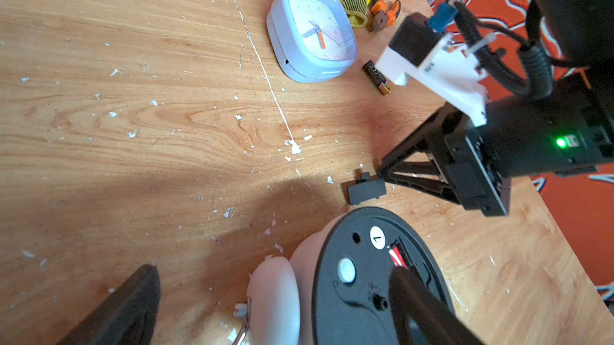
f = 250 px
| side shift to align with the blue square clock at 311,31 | right: 3 centimeters |
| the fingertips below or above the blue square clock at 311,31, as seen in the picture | below |
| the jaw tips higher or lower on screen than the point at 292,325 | higher |
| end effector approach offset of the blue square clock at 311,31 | 20 centimeters |
